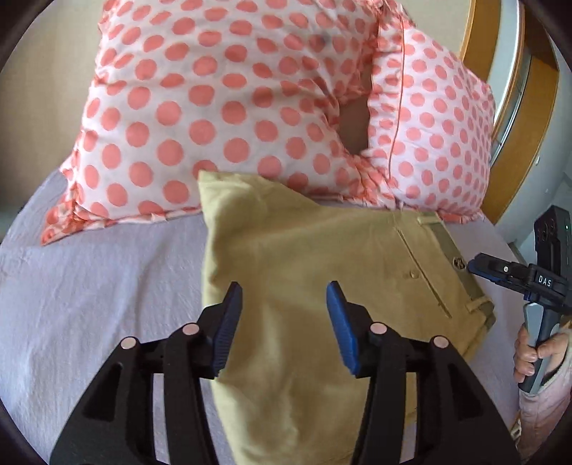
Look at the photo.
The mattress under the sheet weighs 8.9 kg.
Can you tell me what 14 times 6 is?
It's 84.
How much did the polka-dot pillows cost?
I can't tell what they cost from what I see.
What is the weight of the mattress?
8.9 kg
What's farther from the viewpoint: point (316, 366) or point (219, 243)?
Point (219, 243)
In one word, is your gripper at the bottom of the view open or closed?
Open
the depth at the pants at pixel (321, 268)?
0.195 m
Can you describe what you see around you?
I'm looking at a bed with a greyish sheet and pale pillows covered in coral polka dots. An olive-tan garment is laid out in front of the pillows. On the right, a hand is holding another black gripper, near a wood-framed panel that looks like a mirror.
